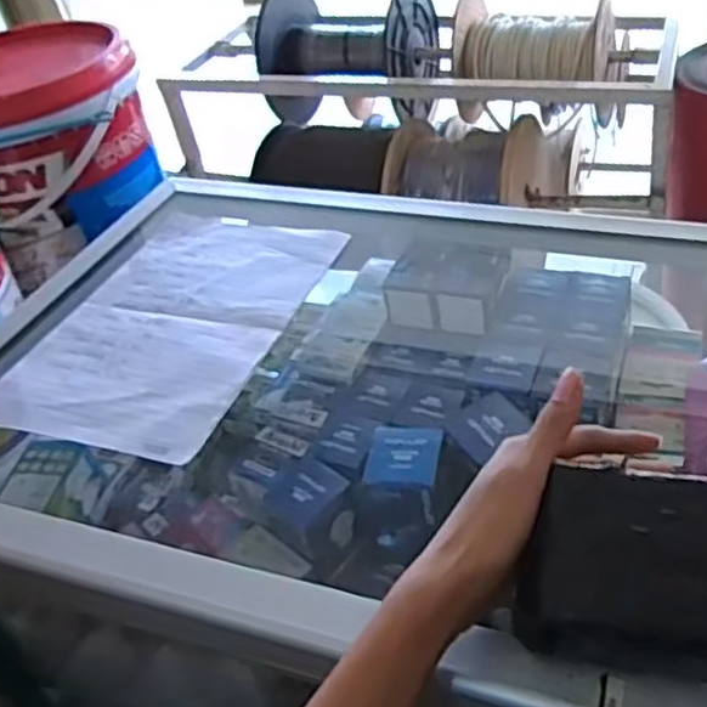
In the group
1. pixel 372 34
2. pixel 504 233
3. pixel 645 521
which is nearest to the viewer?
pixel 645 521

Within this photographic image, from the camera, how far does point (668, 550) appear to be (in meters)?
0.33

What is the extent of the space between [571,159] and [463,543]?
1.89m

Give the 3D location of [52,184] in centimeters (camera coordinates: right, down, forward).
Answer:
(-40.8, -23.8, 113.6)

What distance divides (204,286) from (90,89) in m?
0.62

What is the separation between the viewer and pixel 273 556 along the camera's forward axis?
59.8cm

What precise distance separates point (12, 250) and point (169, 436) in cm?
76.3

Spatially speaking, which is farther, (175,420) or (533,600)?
(175,420)

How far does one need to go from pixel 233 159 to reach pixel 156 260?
1.20m

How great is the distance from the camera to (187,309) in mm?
643

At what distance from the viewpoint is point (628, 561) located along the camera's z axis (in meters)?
0.33

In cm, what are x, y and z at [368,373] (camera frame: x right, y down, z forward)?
(1.4, 1.5, 65.8)

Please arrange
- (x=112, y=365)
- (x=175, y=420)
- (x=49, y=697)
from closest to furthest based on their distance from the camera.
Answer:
(x=175, y=420) < (x=112, y=365) < (x=49, y=697)

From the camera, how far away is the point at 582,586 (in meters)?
0.34

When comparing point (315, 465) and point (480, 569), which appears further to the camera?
point (315, 465)

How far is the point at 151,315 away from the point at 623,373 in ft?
1.27

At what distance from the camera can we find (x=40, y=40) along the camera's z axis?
1.22 metres

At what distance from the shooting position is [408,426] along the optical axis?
0.59 m

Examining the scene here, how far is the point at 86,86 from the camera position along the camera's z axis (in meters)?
1.13

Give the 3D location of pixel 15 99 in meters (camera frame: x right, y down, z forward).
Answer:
(-0.456, -0.350, 1.115)

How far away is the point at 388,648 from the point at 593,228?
0.46 metres

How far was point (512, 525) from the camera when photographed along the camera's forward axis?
13.89 inches
